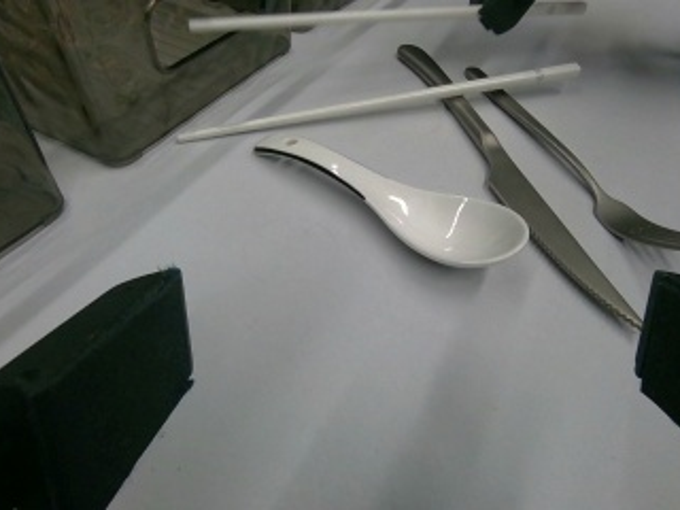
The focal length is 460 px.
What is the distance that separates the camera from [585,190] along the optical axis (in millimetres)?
230

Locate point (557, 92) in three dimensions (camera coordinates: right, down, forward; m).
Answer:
(0.143, -0.107, 0.292)

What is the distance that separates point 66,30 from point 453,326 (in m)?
0.178

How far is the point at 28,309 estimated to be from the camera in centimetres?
16.9

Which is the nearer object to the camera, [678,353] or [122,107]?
[678,353]

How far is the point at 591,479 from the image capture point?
0.140 metres

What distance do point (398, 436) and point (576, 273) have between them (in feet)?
0.344

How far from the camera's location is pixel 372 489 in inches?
5.37

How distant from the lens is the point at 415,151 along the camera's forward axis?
0.242 meters

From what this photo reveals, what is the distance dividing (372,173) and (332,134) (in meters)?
0.051

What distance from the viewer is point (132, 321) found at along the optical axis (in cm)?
7.4

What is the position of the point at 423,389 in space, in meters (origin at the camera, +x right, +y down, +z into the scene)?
(0.029, 0.046, 0.157)

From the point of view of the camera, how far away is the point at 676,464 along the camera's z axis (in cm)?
14.4

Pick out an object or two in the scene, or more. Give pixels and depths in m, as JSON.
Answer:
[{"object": "spoon", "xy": [432, 217], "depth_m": 0.199}]

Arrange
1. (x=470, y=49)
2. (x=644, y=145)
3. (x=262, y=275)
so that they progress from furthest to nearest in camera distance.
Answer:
1. (x=470, y=49)
2. (x=644, y=145)
3. (x=262, y=275)

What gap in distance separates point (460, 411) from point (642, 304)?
0.098 meters

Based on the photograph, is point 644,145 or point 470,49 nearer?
point 644,145

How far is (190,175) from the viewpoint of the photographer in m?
0.218
